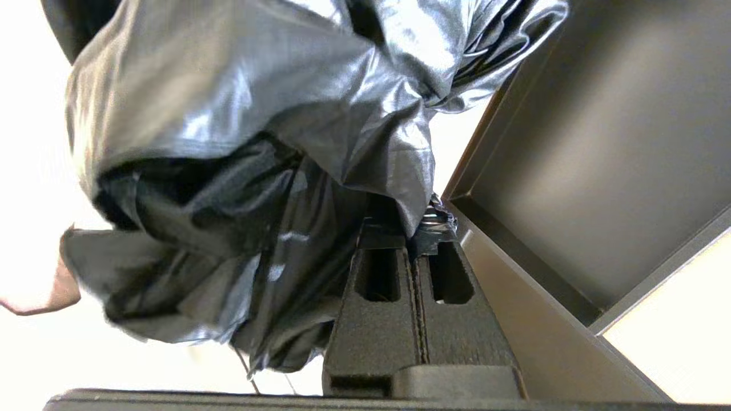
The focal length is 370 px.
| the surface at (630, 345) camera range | 407 mm. |
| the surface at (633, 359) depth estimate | 407 mm. |
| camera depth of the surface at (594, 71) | 368 mm. |
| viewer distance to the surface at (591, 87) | 374 mm. |
